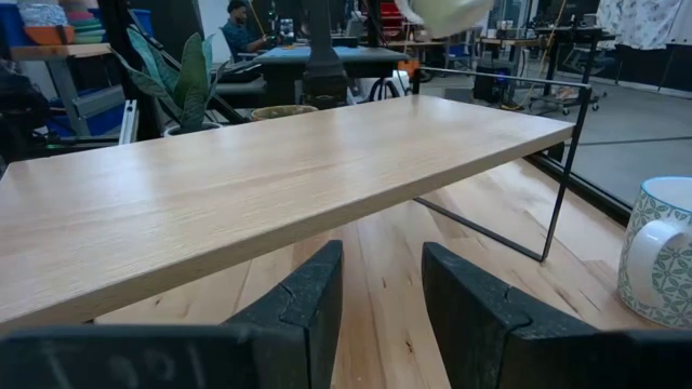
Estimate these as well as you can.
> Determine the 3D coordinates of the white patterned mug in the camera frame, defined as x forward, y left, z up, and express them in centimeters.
(28.6, -25.3, -6.4)
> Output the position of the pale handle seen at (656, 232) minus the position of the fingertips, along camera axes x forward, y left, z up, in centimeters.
(17.1, -23.9, -1.1)
